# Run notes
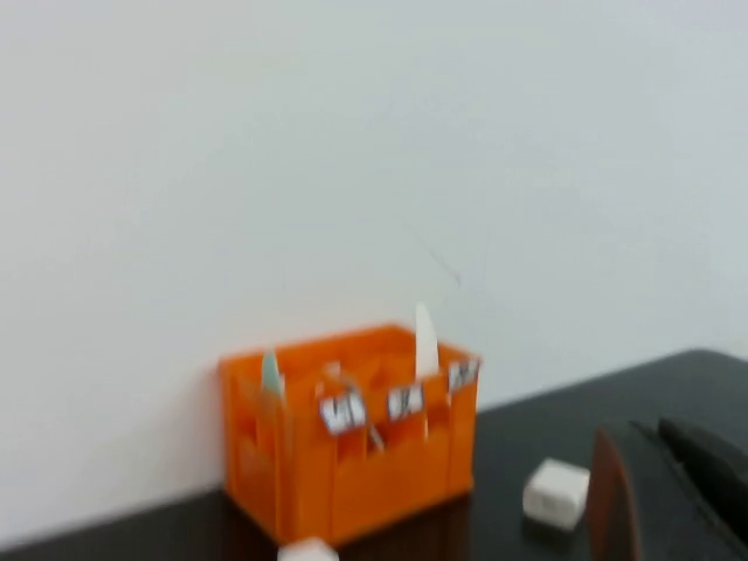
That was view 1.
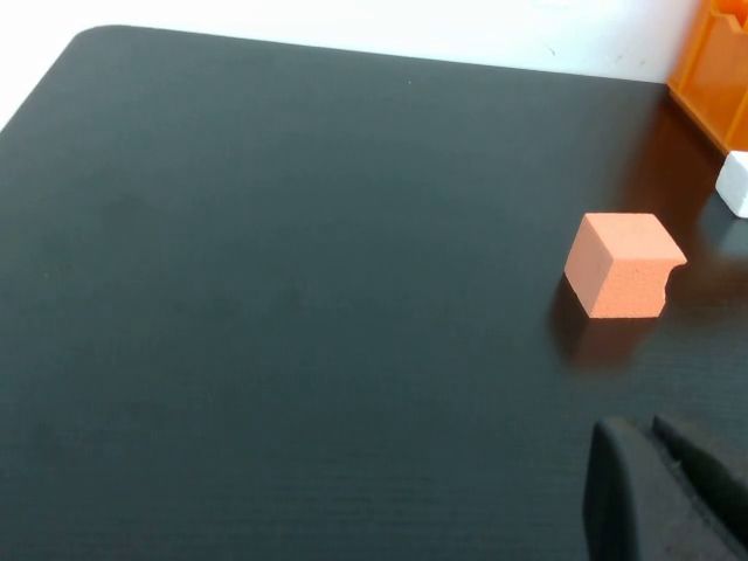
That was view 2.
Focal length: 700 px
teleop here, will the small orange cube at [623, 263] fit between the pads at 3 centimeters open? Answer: no
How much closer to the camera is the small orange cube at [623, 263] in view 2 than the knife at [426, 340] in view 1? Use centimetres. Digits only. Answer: 29
